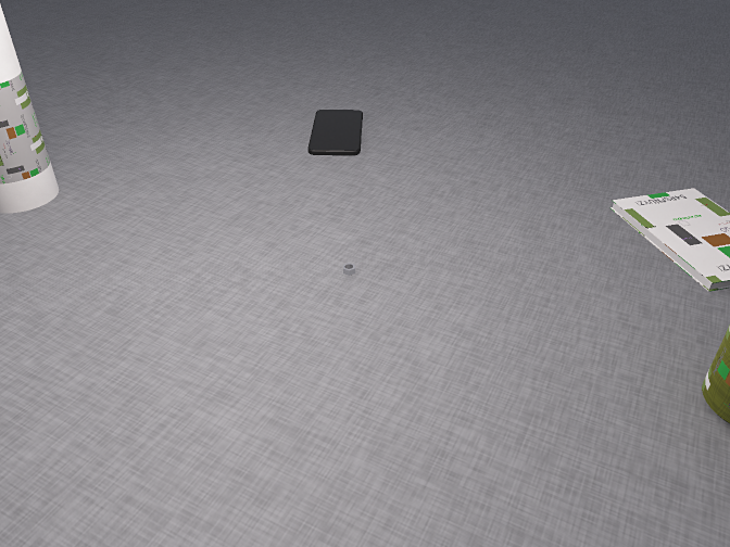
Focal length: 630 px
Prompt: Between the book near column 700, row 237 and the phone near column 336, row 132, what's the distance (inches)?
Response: 20.4 inches

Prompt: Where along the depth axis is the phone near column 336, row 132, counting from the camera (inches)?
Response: 37.4 inches

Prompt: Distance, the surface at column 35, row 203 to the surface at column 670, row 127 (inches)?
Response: 36.8 inches

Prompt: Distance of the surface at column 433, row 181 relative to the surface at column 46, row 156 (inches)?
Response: 19.4 inches

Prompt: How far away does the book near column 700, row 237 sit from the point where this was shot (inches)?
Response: 28.1 inches

